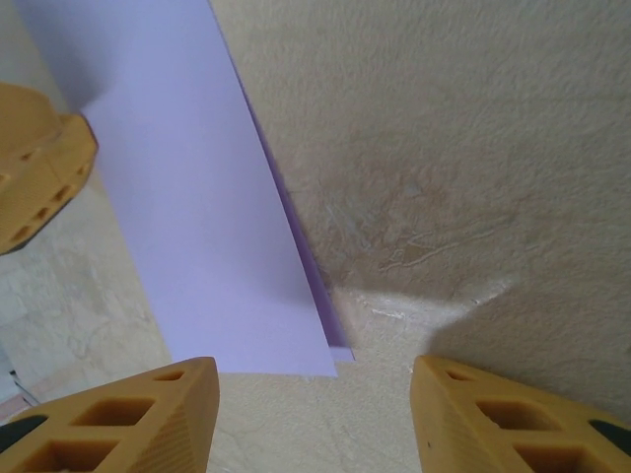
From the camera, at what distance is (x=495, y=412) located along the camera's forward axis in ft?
0.237

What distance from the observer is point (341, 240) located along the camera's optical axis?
97 mm

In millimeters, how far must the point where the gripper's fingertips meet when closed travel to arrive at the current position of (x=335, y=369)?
24

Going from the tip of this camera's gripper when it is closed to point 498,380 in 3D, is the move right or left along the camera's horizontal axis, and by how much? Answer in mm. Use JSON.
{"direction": "right", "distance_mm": 36}

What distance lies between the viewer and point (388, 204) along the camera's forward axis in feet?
0.279

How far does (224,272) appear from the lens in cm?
13.3

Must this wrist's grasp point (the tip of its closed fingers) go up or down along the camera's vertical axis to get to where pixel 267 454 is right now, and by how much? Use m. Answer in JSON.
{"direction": "down", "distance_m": 0.060}

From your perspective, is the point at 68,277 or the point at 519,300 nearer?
the point at 519,300

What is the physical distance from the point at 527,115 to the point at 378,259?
1.71 inches

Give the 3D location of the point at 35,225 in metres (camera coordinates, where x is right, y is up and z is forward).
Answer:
(-0.117, 0.004, 0.163)

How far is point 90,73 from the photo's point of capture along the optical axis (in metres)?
0.140

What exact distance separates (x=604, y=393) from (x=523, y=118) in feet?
0.174

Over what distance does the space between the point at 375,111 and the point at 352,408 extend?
0.087 metres

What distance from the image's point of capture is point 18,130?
0.115 meters

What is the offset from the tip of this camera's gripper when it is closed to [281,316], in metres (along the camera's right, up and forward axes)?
(-0.011, 0.008, 0.029)

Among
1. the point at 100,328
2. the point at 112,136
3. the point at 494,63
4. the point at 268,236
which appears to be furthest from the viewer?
the point at 100,328

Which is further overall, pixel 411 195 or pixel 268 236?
pixel 268 236

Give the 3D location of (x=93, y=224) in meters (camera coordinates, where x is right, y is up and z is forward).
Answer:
(-0.107, 0.005, 0.188)

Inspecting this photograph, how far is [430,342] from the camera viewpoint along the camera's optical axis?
0.092m

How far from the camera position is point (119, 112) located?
138 mm

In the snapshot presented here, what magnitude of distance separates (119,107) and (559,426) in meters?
0.152

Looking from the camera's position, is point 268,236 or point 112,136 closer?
point 268,236

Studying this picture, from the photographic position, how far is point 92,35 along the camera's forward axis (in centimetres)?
13.1

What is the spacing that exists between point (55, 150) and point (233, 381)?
11.5 centimetres

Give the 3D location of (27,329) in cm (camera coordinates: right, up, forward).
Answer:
(-28.8, -9.6, 38.7)

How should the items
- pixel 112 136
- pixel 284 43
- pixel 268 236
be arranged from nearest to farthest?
pixel 284 43, pixel 268 236, pixel 112 136
